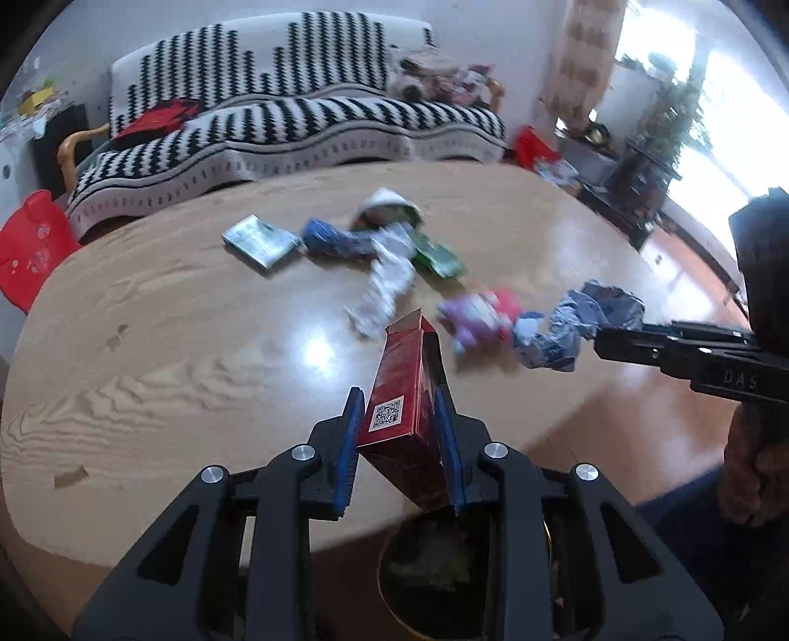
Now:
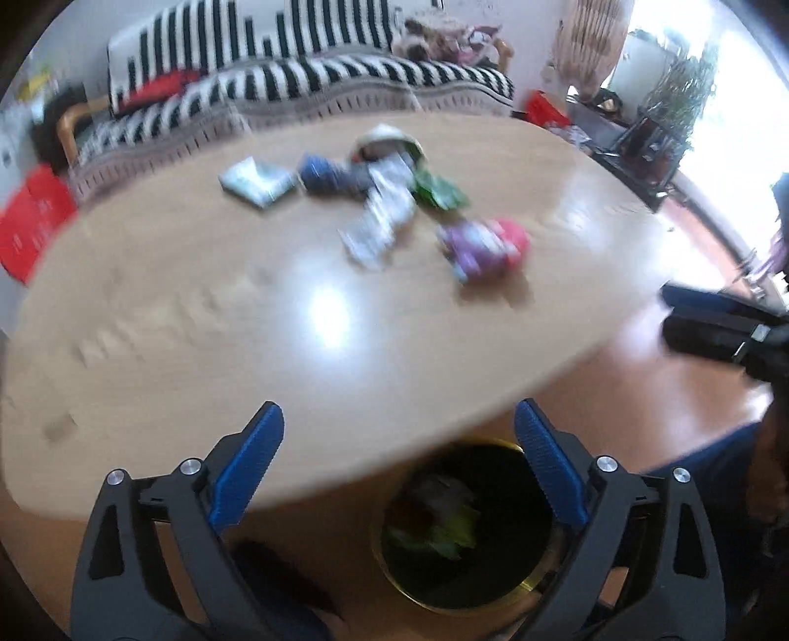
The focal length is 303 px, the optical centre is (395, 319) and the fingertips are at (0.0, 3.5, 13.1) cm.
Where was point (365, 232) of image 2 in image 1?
[368, 305]
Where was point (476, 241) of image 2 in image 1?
[473, 315]
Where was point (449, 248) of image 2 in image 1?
[448, 320]
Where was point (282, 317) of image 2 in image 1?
[291, 387]
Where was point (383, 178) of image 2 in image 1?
[384, 246]
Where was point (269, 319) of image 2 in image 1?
[279, 388]
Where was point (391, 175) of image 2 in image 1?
[392, 243]
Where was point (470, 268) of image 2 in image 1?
[467, 341]
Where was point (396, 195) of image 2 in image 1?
[396, 264]
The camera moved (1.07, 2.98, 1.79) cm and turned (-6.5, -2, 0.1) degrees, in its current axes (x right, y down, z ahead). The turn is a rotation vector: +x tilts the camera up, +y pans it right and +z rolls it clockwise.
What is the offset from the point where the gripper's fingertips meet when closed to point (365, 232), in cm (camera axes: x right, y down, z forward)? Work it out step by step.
Match in image 1: (368, 305)
Lens distortion: small
Without the rotation = (368, 305) rotated by (6.5, 2, -0.1) degrees = (378, 270)
Disparity in y = 270 - 232 = 38 px
Pixels from centre = 270 - 319 = -49 px
Depth = (focal length * move down - pixels from centre * move ahead) / disparity = (303 * 2.98 - (-49) * 1.79) / 38 = (902.94 - (-87.71)) / 38 = 990.65 / 38 = 26.1 cm
Right of the camera ~ -2.7 cm
Down from the camera ~ -7.8 cm
Offset = (right, down, depth) - fingertips = (-2.7, -7.8, 26.1) - (0.0, 3.5, 13.1) = (-2.7, -11.3, 13.0) cm
Would the fingertips close on that exact spot? no
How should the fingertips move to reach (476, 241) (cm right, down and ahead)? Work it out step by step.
Match in image 1: (473, 315)
Lens distortion: too large to triangulate
Depth ~ 23.4 cm
Right of the camera ~ 6.6 cm
Down from the camera ~ -6.3 cm
Offset = (right, down, depth) - fingertips = (6.6, -6.3, 23.4) - (0.0, 3.5, 13.1) = (6.6, -9.8, 10.3) cm
Would the fingertips close on that exact spot? no
